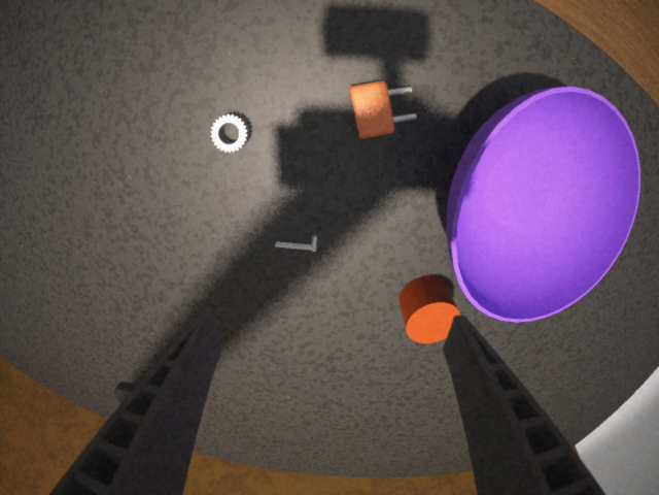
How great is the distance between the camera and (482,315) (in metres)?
0.28

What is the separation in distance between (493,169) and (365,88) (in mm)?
119

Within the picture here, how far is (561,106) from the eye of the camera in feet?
0.49

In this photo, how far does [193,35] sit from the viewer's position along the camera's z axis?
0.535 ft

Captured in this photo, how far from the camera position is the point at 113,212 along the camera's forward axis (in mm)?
234

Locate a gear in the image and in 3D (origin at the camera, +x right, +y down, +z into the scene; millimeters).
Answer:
(221, 136), at (-78, -80, 197)

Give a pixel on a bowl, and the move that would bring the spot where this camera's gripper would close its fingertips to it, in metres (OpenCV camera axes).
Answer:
(542,203), offset (0.187, -0.069, 0.118)

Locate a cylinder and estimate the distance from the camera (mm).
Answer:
(427,309), 231 mm

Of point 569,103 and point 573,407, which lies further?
point 573,407

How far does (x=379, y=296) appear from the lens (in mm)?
272

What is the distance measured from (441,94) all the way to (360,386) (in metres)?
0.33

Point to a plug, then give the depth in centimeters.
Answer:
(376,108), 17.7 centimeters

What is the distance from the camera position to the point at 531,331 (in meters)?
0.30

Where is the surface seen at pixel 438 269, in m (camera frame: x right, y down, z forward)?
(0.098, 0.020, 0.257)

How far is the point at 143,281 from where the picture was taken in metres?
0.27

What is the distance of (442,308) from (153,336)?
1.075 ft

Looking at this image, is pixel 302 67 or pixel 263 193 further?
pixel 263 193

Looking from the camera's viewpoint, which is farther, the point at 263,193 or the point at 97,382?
the point at 97,382

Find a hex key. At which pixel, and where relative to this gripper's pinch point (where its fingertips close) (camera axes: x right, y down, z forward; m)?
(300,245), offset (-0.025, -0.031, 0.145)

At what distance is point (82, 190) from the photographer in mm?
222

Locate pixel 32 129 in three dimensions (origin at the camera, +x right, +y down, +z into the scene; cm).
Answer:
(-31.2, -12.4, 18.5)

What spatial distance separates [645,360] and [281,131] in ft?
2.84
